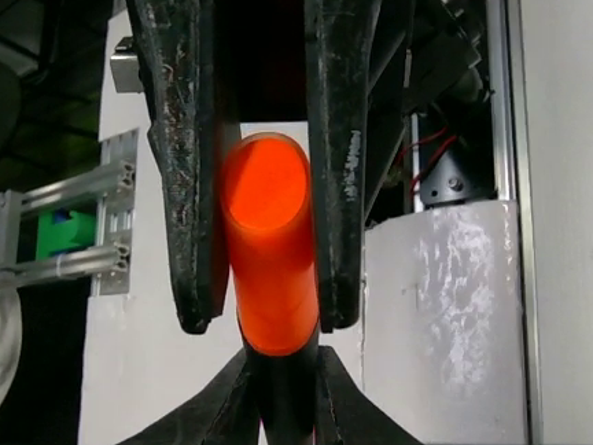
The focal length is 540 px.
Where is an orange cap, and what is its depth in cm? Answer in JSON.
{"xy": [266, 190], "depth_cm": 9.1}
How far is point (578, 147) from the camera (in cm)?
43.8
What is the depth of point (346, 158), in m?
0.09
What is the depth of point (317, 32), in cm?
9.2
